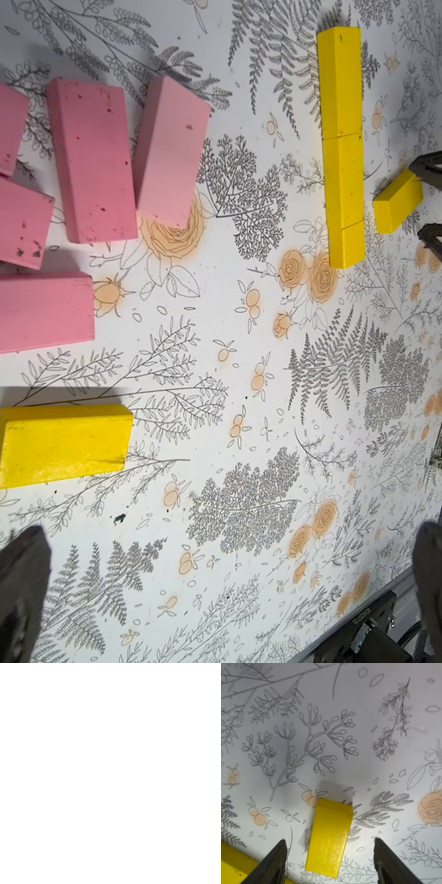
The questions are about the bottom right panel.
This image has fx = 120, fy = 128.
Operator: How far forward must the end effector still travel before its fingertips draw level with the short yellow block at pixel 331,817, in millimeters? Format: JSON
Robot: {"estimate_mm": 14}
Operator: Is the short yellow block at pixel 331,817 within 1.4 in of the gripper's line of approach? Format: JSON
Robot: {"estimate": true}
